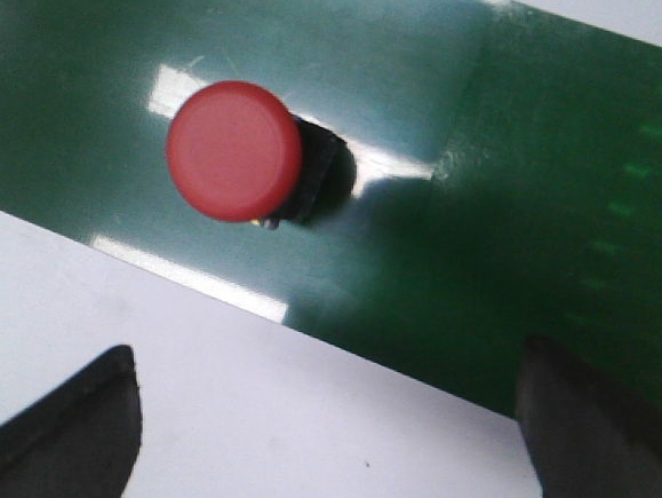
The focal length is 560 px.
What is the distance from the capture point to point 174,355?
0.313 m

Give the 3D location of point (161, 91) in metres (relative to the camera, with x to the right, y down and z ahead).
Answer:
(-0.069, -0.064, 0.228)

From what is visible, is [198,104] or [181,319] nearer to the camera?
[198,104]

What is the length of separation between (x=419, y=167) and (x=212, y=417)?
0.608 feet

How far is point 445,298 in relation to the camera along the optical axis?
0.720ft

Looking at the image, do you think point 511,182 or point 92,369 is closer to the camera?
point 92,369

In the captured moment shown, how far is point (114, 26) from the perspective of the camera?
228 millimetres

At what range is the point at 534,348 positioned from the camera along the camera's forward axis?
0.109 meters

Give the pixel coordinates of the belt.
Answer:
[512, 198]

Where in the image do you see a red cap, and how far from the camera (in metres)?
(234, 151), 0.147 metres

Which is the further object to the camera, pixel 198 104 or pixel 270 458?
pixel 270 458

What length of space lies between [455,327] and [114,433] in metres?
0.147

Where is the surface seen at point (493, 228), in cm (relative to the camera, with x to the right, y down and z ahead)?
(6.2, -0.8, 21.5)

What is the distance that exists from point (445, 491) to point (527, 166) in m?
0.178

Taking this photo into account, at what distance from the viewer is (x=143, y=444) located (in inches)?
12.57

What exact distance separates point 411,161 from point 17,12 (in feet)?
0.576

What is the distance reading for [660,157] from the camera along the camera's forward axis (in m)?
0.204

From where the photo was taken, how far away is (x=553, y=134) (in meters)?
0.208

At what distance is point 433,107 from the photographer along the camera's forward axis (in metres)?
0.213
